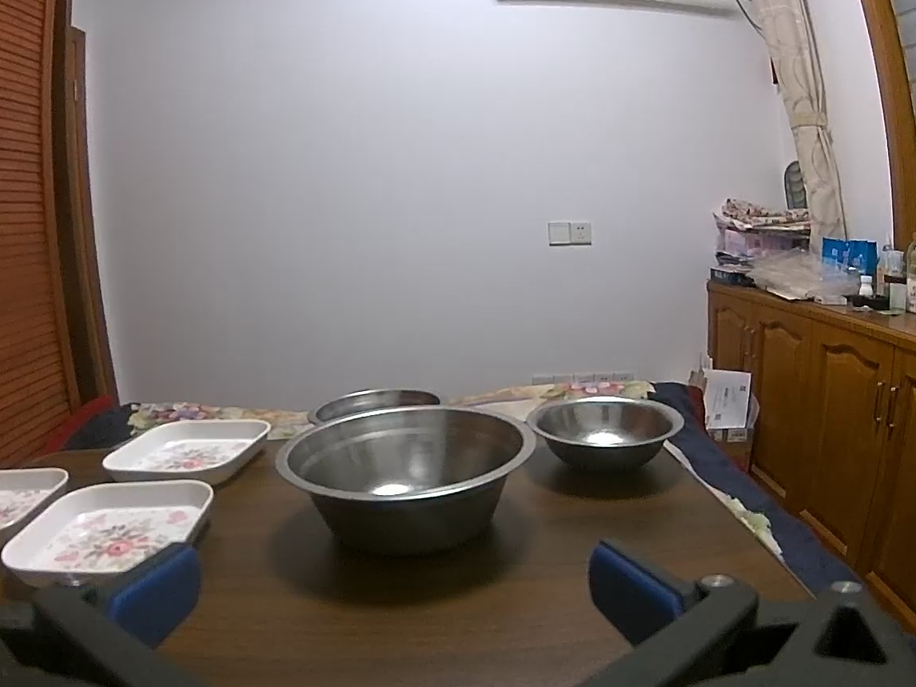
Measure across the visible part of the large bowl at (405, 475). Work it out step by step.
Real span ≈ 13.2 cm
Opposite edges: (312, 499), (525, 460)
Apparent span = √((525 − 312)² + (499 − 460)²) = 217 px
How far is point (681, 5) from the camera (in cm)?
185.9
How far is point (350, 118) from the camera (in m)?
2.13
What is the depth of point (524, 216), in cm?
219.0
